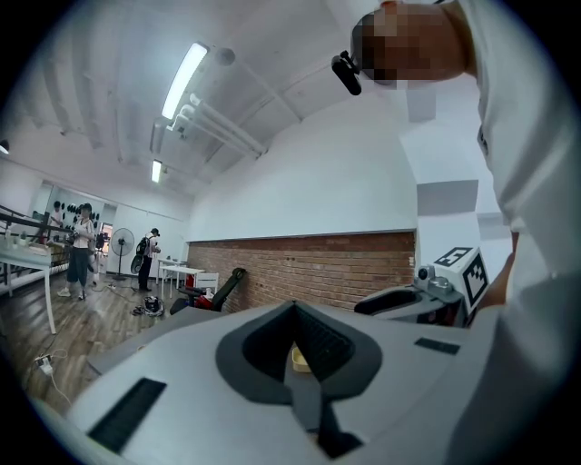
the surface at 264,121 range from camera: 1.70 m
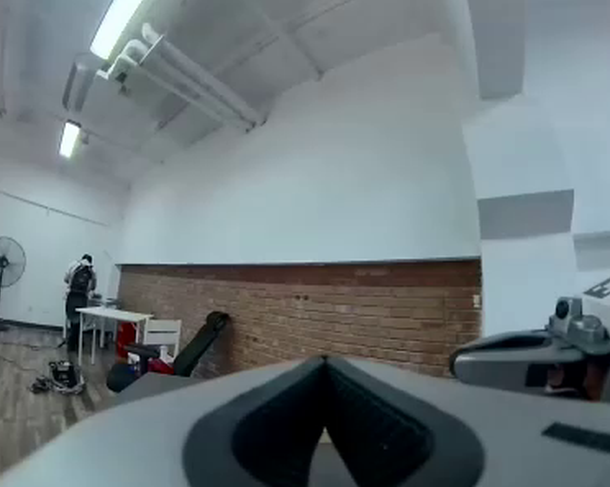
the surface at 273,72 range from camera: 1.98 m
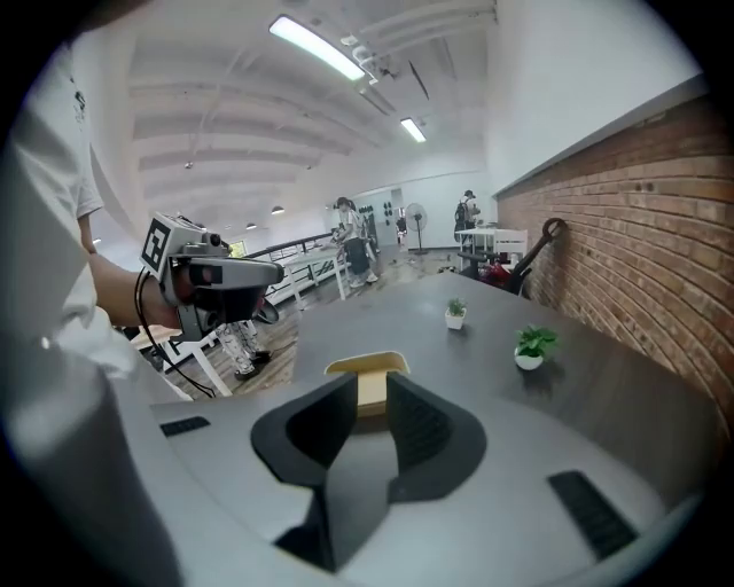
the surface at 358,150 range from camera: 4.69 m
